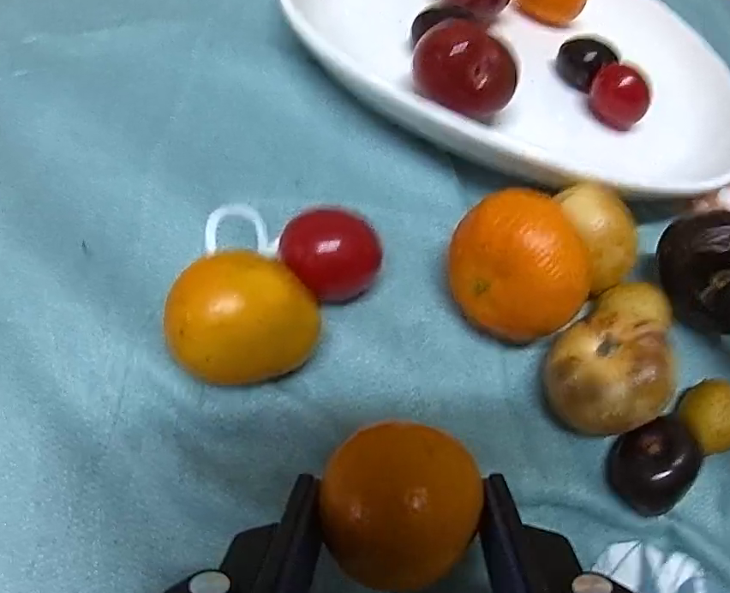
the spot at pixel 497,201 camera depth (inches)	5.8
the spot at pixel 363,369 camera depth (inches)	6.1
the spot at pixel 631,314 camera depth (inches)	5.8
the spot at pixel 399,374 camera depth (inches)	6.1
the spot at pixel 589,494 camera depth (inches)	5.4
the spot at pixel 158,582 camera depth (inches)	4.6
